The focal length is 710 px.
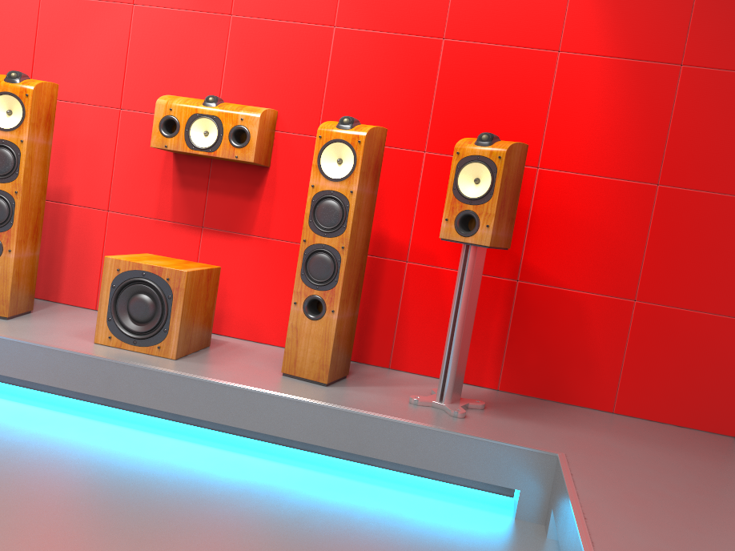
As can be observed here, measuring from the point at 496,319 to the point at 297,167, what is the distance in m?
1.15

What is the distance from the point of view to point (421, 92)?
10.4ft

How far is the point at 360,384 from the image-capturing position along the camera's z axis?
2894mm

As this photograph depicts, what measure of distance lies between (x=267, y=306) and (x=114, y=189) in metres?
0.96

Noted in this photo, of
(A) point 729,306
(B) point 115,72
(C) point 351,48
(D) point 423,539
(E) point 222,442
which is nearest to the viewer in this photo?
(D) point 423,539

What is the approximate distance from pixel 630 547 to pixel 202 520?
1157 mm

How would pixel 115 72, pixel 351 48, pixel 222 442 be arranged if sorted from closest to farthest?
pixel 222 442 < pixel 351 48 < pixel 115 72

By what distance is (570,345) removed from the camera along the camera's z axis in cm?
312

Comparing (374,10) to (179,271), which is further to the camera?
(374,10)

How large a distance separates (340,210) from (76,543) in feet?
4.79

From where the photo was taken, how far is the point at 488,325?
3.18 metres

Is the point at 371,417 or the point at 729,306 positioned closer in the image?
the point at 371,417

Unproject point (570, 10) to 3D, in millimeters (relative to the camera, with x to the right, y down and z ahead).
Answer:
(864, -1126, 3039)

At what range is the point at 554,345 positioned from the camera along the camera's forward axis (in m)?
3.14

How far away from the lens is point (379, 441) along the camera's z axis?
2.49 m

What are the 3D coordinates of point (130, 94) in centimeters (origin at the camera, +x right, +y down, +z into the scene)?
(-114, -87, 342)

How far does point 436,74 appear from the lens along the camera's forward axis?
3.16m

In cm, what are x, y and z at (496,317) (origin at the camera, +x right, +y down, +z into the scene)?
(58, 19, 317)

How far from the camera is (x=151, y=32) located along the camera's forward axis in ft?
11.1

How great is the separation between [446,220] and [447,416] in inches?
28.7

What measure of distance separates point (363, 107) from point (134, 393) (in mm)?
1584

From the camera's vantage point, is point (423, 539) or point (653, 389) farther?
point (653, 389)

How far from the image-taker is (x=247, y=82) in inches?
130
